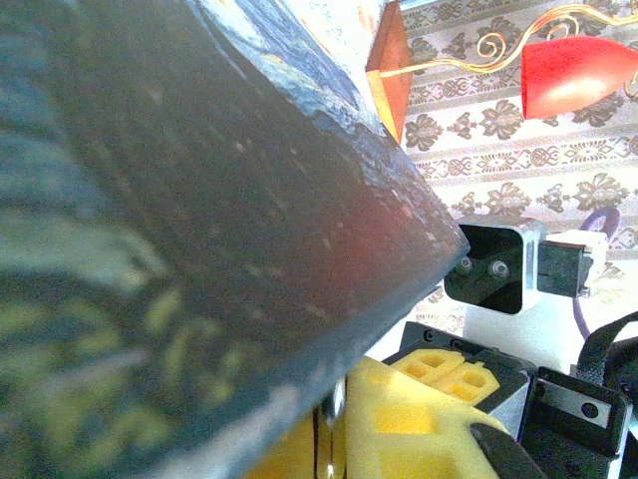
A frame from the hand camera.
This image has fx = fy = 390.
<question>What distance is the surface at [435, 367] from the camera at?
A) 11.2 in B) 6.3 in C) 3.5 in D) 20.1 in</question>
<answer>B</answer>
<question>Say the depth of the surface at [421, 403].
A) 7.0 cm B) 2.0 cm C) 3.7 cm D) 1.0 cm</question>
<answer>A</answer>
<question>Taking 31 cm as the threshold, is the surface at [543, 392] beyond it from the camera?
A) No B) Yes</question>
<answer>A</answer>
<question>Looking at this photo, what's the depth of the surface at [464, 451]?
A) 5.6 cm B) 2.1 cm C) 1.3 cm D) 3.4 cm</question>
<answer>A</answer>
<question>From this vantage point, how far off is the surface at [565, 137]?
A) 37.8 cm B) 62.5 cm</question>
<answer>B</answer>
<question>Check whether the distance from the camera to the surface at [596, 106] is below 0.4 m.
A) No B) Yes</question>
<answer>A</answer>
